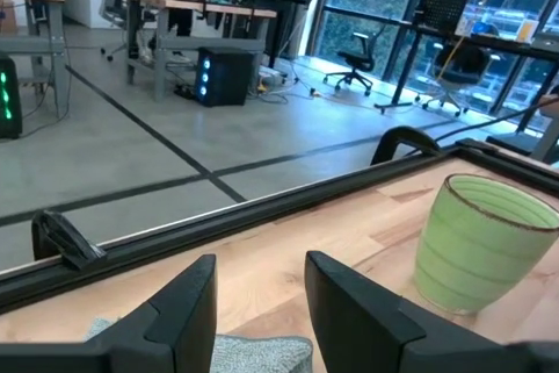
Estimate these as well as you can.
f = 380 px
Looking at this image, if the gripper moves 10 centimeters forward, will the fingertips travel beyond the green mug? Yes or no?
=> No.
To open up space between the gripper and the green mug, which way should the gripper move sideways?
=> left
